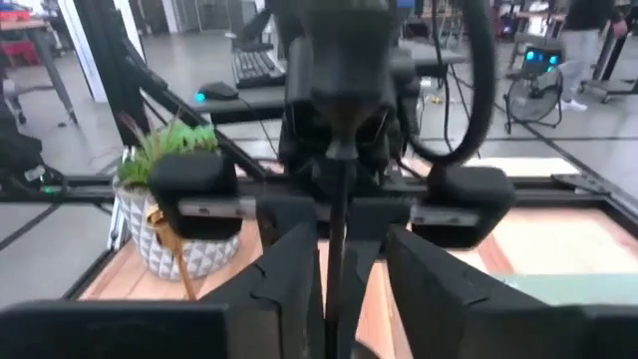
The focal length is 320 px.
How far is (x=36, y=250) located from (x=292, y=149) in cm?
217.4

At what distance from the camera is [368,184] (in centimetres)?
16.6

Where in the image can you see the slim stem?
(334,239)

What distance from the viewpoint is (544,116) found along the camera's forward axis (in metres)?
3.024

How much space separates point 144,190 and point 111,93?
0.624 feet

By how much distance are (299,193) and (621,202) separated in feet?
1.866

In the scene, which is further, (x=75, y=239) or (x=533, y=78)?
(x=533, y=78)

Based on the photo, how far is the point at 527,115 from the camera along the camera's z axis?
9.834 feet

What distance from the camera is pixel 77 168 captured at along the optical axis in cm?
249.6

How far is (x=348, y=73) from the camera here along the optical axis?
0.326 ft

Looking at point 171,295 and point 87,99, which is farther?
point 87,99

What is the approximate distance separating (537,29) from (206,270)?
200.15 inches

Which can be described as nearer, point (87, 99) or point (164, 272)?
point (164, 272)

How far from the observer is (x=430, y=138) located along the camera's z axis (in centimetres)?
281.1

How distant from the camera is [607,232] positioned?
45.5 cm

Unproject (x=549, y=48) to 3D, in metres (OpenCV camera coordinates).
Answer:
(2.564, -1.470, 3.568)

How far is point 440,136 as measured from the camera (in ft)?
9.323

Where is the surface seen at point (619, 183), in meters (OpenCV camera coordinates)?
(1.942, 0.021, 2.077)
